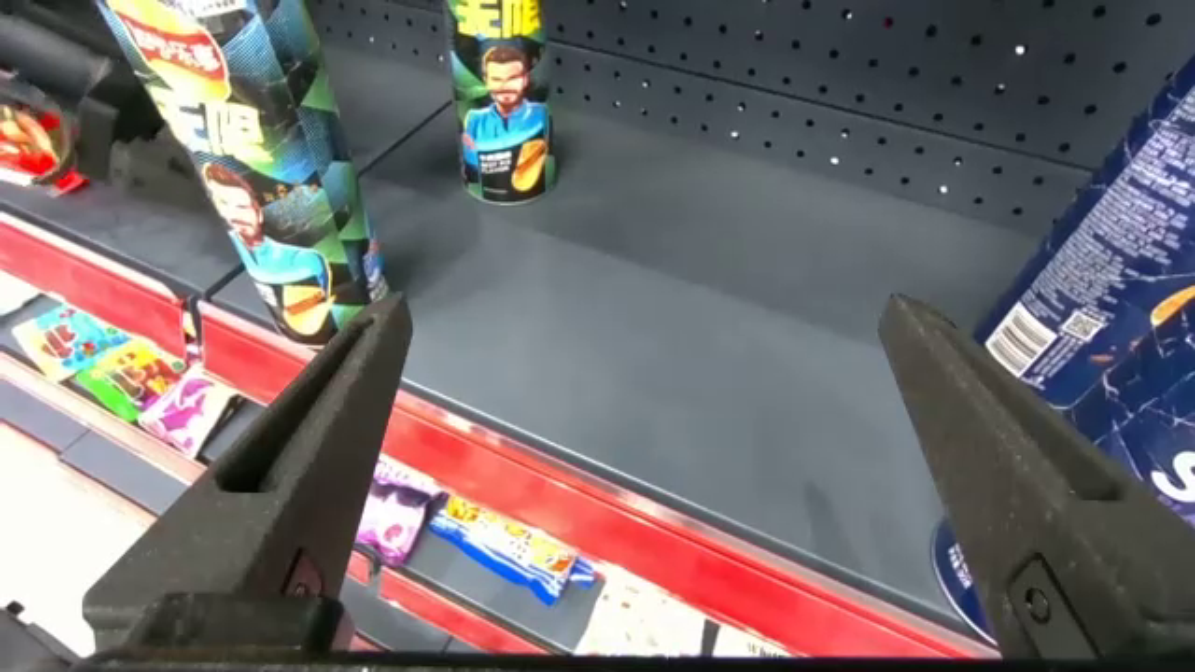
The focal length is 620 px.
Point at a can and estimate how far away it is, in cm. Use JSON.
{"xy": [226, 58], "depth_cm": 21.4}
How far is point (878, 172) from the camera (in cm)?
43.6
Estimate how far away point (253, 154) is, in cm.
24.4
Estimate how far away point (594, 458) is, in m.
0.29
